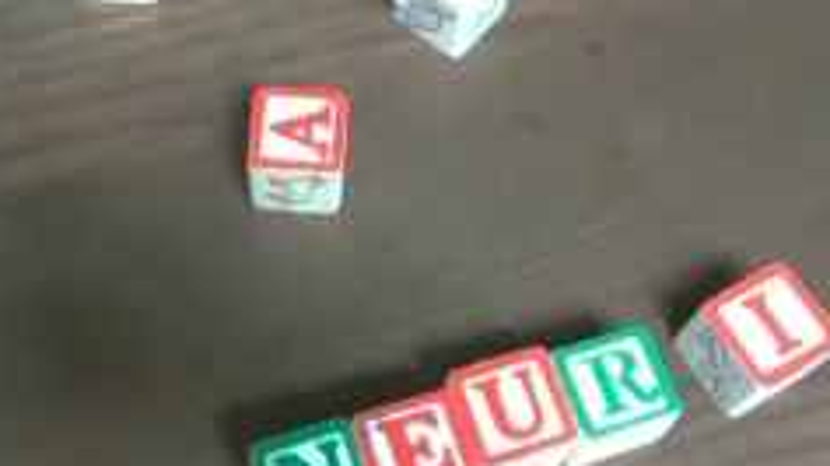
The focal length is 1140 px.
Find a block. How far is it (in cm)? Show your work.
Position in the image: (758, 338)
Edges: (700, 381), (809, 299)
Size in the image = sqrt((809 - 700)^2 + (381 - 299)^2) = 136 px
Physical size: about 4.0 cm
Depth = focal length * physical size / size in the image = 1140 * 4.0 / 136 = 33.5 cm
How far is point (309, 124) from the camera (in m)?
0.358
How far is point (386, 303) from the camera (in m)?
0.366
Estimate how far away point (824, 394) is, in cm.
34.8
